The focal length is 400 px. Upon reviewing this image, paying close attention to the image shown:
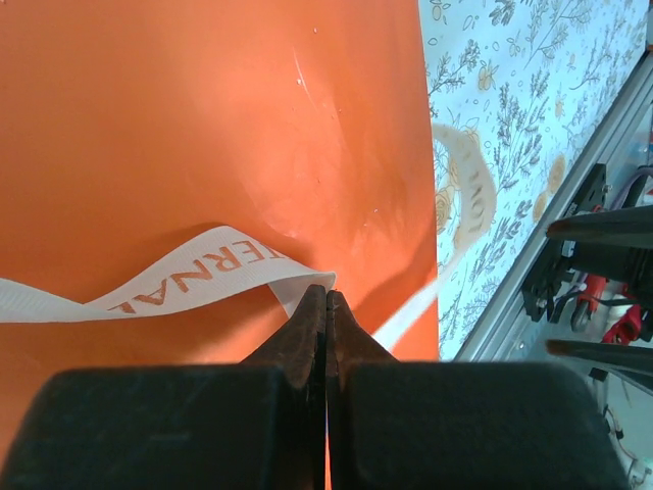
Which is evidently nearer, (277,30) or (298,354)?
(298,354)

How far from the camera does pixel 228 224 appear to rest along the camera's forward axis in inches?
6.14

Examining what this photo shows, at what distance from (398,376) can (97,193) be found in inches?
4.79

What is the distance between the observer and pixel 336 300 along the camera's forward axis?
0.418 feet

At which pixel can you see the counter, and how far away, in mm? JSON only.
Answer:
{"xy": [531, 113], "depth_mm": 318}

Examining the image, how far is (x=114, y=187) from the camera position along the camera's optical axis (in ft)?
0.415

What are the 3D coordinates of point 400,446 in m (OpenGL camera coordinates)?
(0.006, -0.015, -0.030)

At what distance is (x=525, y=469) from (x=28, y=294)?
0.435 feet

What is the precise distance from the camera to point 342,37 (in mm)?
169

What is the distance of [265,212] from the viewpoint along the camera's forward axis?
167 mm

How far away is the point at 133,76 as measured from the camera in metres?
0.122

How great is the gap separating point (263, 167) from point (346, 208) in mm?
53

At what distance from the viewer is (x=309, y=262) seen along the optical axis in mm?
189

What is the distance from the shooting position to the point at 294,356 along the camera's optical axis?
0.083 m

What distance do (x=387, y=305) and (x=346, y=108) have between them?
0.112m

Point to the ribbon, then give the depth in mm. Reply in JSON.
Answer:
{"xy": [195, 274], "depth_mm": 140}

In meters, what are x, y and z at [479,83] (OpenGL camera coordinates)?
(0.101, 0.105, -0.256)

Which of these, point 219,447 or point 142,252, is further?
point 142,252

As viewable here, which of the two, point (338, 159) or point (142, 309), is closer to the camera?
point (142, 309)
